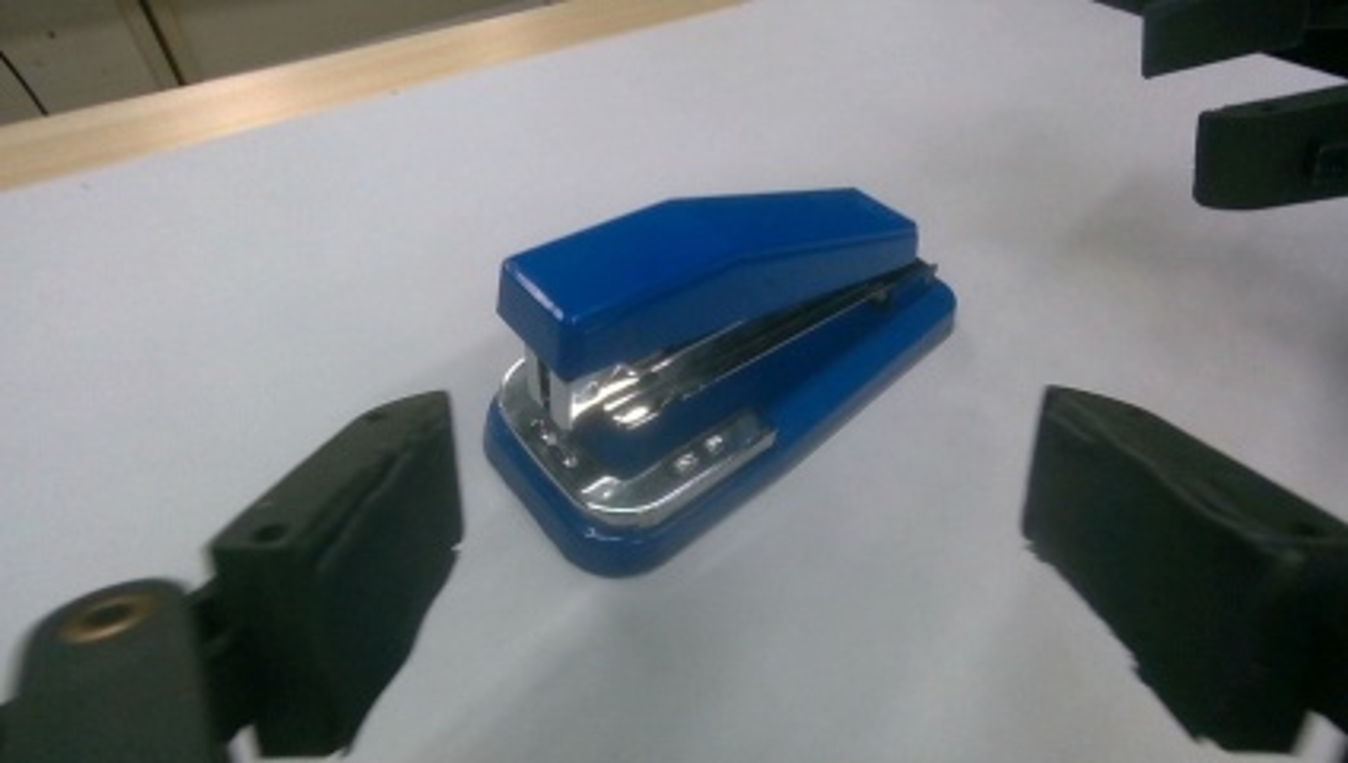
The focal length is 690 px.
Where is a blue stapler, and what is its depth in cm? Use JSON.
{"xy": [723, 316], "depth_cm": 14.0}
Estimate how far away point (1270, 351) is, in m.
0.208
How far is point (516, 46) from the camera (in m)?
0.372
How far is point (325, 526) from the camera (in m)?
0.065
